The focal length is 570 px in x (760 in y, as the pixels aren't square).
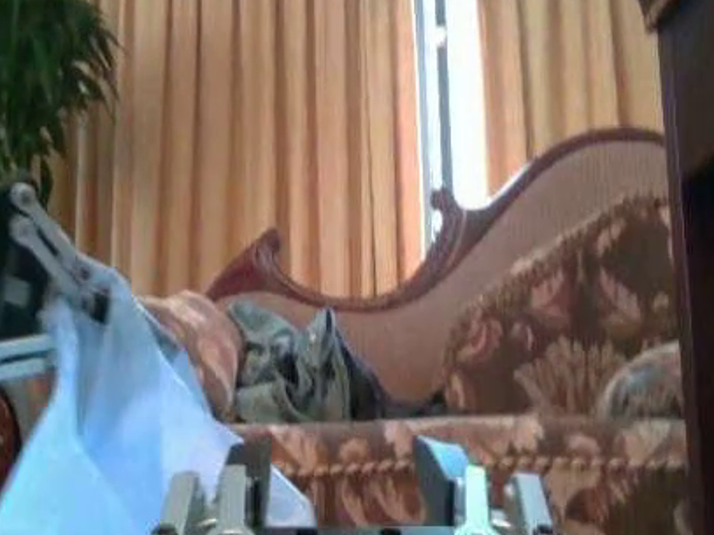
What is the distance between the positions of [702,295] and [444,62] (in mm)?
2134

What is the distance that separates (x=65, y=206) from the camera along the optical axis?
8.437 feet

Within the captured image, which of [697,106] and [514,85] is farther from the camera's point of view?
[514,85]

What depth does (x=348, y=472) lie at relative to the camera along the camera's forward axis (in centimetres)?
83.8

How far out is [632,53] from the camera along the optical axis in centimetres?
243.7

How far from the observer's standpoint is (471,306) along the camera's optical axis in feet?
5.048

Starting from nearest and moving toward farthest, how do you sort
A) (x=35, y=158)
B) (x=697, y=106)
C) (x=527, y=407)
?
(x=697, y=106) < (x=527, y=407) < (x=35, y=158)

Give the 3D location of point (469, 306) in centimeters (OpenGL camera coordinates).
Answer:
(29.1, -7.7, -153.8)

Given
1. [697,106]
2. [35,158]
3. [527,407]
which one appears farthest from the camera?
[35,158]

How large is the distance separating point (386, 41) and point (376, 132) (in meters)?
0.300

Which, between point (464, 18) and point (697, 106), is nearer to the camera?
point (697, 106)

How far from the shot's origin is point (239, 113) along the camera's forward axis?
2.561 meters

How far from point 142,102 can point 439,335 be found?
5.531 ft

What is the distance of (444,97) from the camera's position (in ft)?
8.298

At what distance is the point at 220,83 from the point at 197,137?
214mm

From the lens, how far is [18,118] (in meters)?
1.861

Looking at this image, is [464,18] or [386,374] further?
[464,18]

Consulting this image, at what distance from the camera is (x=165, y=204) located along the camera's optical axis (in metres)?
2.572

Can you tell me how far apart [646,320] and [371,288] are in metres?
1.173

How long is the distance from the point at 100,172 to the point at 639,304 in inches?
88.42

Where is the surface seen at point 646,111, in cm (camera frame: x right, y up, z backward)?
(115.5, 47.1, -240.8)

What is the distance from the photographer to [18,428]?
3.083 feet

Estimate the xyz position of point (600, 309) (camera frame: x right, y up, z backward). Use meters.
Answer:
(0.601, -0.079, -1.477)
